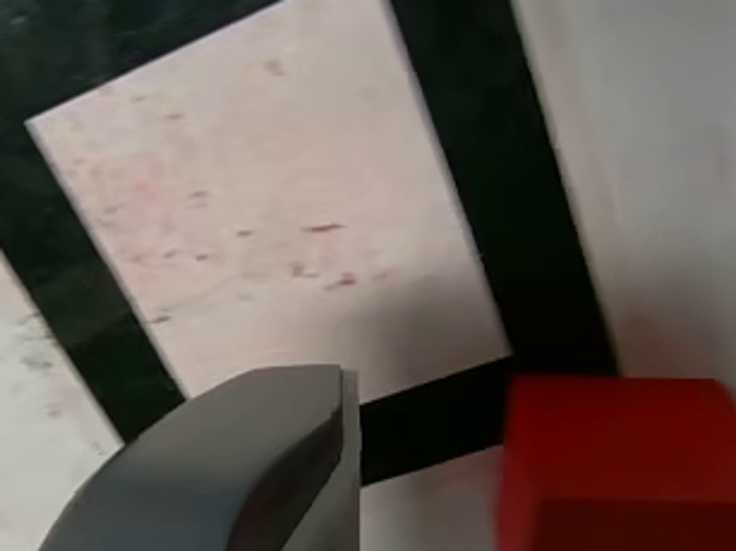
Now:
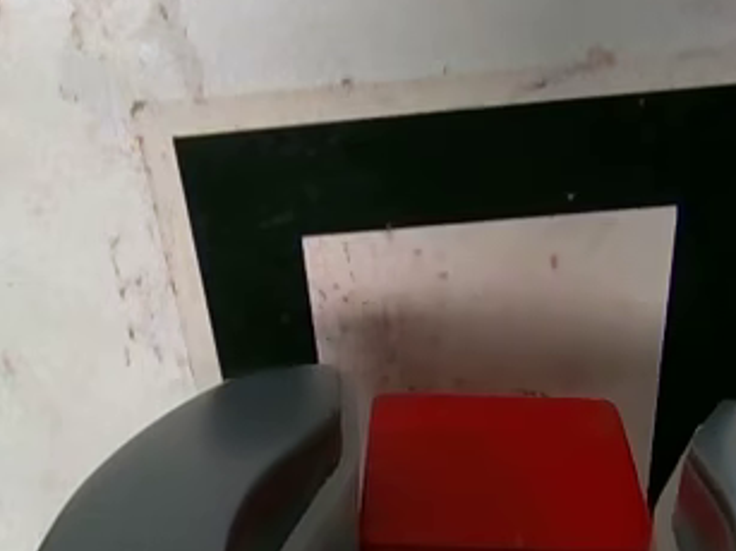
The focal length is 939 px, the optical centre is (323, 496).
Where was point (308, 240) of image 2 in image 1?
[33, 122]
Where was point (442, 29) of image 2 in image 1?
out of view
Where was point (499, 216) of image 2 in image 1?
[200, 35]
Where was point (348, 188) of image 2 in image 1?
[47, 54]
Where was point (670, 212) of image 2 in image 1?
out of view
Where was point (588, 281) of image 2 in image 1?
[321, 76]
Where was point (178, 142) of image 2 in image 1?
out of view
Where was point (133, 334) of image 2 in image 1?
out of view
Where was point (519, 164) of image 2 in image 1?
out of view
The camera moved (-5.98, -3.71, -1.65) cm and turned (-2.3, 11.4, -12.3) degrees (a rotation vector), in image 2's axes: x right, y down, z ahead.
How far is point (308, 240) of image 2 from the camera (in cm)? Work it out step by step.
In image 1: (33, 122)
Lens distortion: small
With the camera's turn undone = (33, 122) rotated by (2.3, -11.4, 12.3) degrees = (-91, -34)
Parallax in x = -91 - 308 = -399 px
Pixels from centre = -91 - 323 = -414 px
Depth = (focal length · move right - pixels from centre · move ahead) / parallax = (939 · (-5.98) - (-414) · (-1.65)) / (-399) = (-5615.22 - 683.1) / (-399) = -6298.32 / (-399) = 15.8 cm
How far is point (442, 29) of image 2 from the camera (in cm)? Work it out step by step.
In image 1: out of view, so can't triangulate
Depth ≈ 13.7 cm
